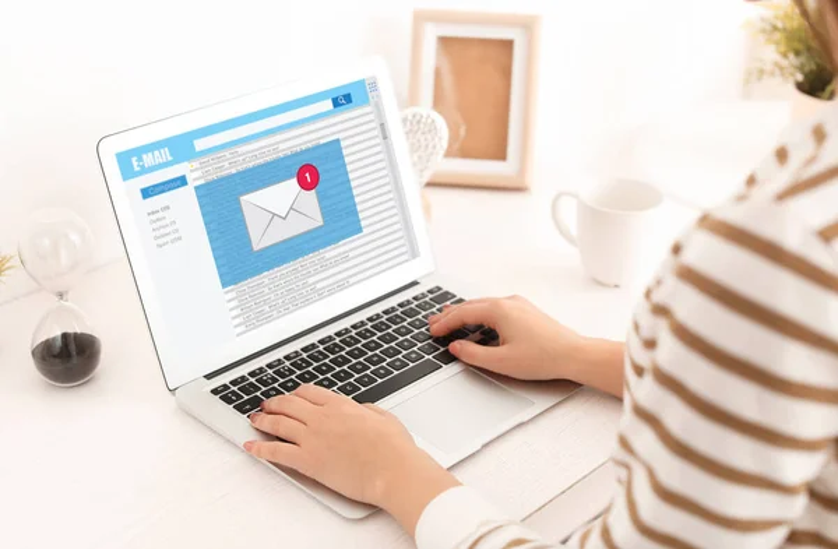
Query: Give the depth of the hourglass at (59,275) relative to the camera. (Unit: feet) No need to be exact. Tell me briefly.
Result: I'd estimate 4 ft.
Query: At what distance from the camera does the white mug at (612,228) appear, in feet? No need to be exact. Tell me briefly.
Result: The white mug at (612,228) sits about 5 ft away.
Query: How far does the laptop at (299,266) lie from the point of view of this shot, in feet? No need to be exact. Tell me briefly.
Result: It's about 4 ft away.
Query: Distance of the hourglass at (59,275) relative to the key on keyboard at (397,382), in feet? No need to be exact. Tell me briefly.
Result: The distance is about 1 ft.
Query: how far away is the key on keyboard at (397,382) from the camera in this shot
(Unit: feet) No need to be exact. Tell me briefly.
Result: The depth is 4 ft.
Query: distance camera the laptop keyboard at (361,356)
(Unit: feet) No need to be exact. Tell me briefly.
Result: It's roughly 4 ft from the lens.
